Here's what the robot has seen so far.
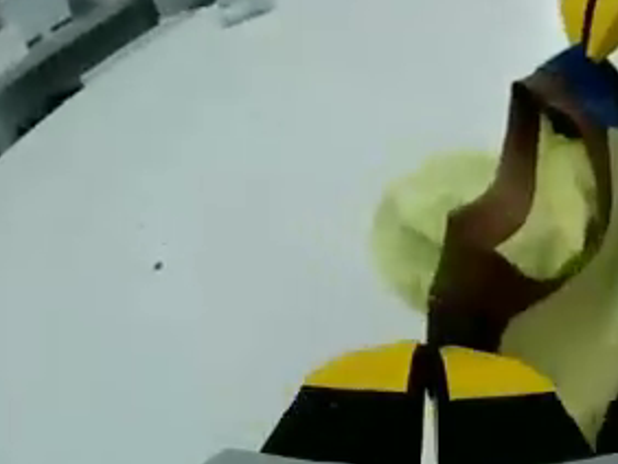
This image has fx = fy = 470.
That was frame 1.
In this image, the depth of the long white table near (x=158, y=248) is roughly 44.1 cm.
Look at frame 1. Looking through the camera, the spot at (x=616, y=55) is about 45.6 cm away.
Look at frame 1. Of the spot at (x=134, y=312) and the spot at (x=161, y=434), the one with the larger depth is the spot at (x=134, y=312).
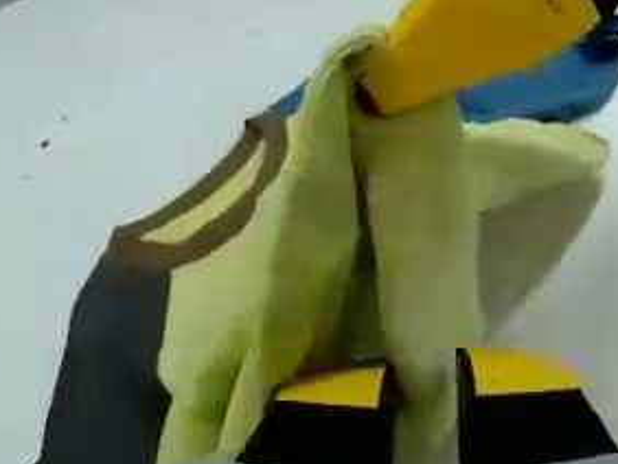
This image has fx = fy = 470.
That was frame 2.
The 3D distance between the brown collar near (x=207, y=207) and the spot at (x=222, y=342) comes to 8.9 cm.
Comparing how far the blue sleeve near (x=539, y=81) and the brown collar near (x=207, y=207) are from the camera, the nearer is the brown collar.
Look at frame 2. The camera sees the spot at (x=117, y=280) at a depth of 22.5 cm.
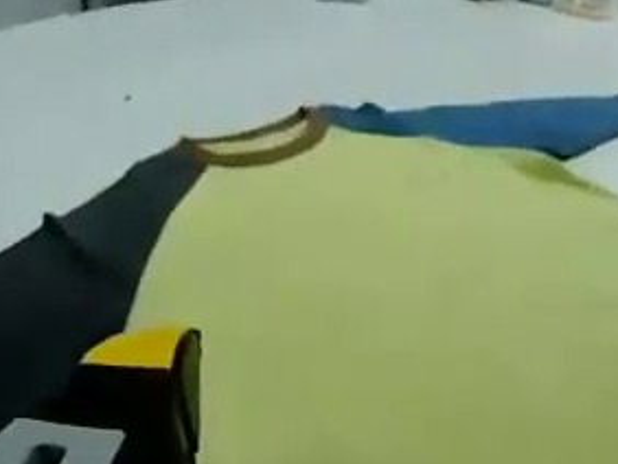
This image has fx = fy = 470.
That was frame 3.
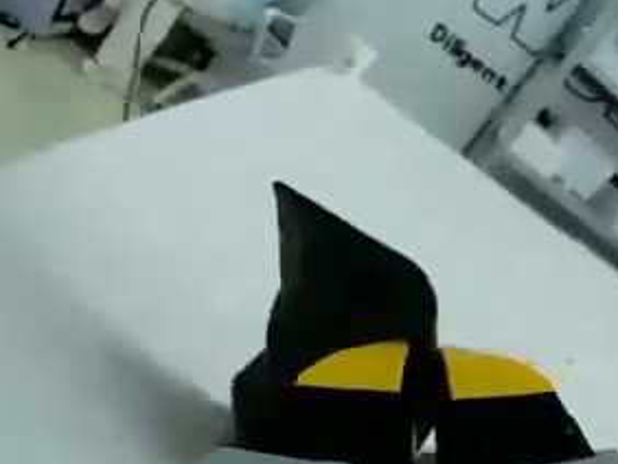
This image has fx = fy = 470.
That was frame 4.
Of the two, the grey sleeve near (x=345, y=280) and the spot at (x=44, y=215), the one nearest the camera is the grey sleeve near (x=345, y=280).
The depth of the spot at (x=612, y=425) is 37.5 cm.
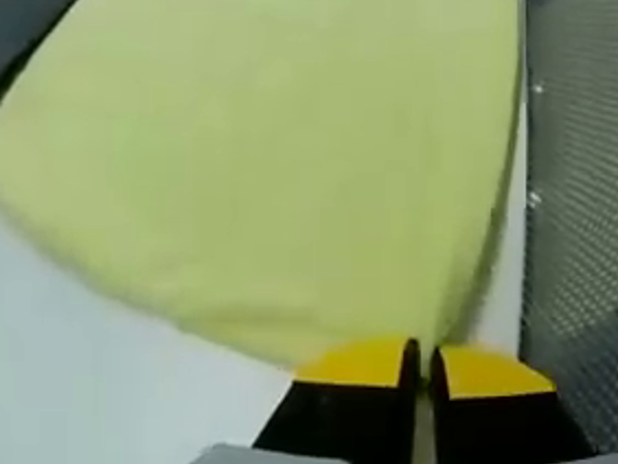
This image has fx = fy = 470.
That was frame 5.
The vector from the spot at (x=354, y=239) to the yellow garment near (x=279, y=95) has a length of 6.9 cm.
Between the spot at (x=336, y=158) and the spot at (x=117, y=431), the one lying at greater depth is the spot at (x=336, y=158).
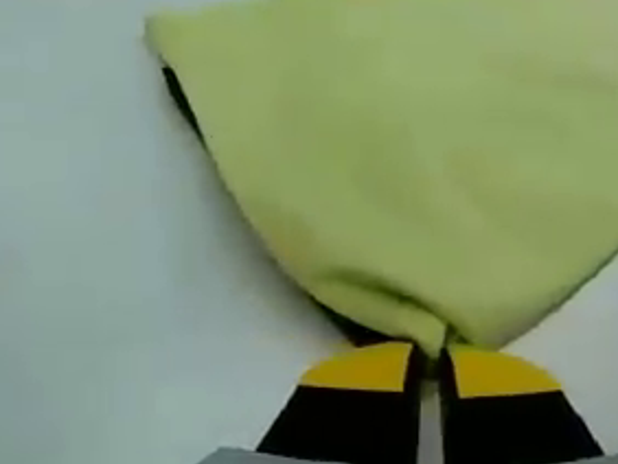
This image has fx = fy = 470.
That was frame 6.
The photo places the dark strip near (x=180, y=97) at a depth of 18.5 cm.
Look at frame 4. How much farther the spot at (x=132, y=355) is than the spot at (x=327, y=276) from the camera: 6.7 cm.
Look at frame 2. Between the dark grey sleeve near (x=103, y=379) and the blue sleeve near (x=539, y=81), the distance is 35.0 cm.
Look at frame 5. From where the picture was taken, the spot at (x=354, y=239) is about 15.0 cm away.
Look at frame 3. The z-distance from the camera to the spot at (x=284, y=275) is 25.8 cm.
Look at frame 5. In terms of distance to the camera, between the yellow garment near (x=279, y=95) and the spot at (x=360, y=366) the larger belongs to the yellow garment near (x=279, y=95).
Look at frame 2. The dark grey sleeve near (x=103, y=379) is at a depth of 18.9 cm.
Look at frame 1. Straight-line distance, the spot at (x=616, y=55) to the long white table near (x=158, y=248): 57.7 cm.
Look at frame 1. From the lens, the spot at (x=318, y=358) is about 31.3 cm away.
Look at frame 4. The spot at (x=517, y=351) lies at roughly 41.4 cm from the camera.
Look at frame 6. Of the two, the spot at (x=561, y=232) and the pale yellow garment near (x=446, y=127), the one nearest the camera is the spot at (x=561, y=232).
